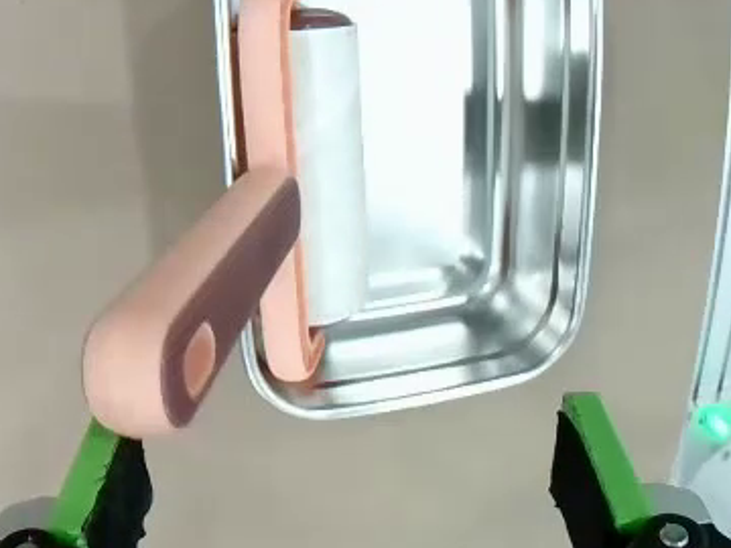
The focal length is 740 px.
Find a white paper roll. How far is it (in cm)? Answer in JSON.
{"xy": [325, 39], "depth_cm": 22.1}
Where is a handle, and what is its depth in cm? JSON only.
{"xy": [159, 348], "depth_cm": 11.7}
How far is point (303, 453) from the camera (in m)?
0.318
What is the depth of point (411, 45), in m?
0.277
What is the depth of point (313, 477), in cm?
32.4
